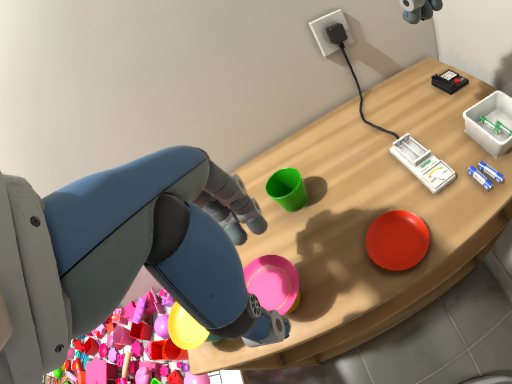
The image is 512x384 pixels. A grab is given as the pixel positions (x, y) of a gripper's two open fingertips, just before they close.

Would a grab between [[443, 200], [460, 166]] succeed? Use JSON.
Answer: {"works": false, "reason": "slips"}

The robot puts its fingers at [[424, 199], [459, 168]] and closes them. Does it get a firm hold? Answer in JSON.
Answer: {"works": false, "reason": "off_balance"}

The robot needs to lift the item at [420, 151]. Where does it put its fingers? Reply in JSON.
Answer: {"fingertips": [[405, 174], [435, 152]]}

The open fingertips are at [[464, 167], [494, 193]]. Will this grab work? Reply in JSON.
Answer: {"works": true}

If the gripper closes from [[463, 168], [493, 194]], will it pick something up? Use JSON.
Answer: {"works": true}

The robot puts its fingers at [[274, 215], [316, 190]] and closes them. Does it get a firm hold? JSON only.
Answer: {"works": true}

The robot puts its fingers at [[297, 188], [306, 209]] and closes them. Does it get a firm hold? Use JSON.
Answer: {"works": false, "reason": "blocked"}

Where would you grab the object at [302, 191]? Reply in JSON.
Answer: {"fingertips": [[278, 213], [313, 190]]}

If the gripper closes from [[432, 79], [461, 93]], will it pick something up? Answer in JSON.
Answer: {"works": true}

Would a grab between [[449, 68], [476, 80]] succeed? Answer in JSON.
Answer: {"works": false, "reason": "misses"}

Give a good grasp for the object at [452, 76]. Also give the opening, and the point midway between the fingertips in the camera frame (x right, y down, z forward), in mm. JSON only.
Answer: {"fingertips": [[429, 82], [455, 95]], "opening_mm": 80, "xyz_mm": [411, -228, 391]}

